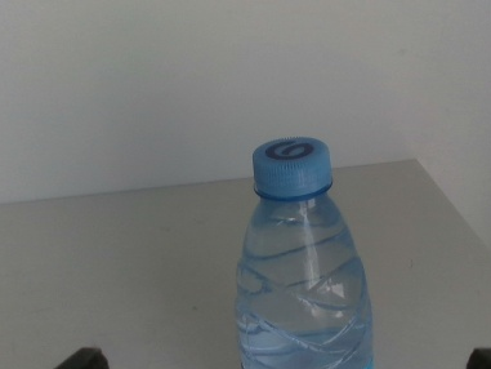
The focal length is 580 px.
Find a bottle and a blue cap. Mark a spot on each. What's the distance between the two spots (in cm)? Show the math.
Bottle: pixel (302, 303), depth ≈ 24.5 cm
Blue cap: pixel (290, 160), depth ≈ 22.6 cm
Gap in the image plane ≈ 5.8 cm
Depth gap = 24.5 - 22.6 = 1.9 cm
Distance = sqrt(gap in the image plane^2 + depth gap^2) = sqrt(5.8^2 + 1.9^2) = 6.1 cm
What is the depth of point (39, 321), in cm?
42.4
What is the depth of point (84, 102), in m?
0.569
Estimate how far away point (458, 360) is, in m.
0.363
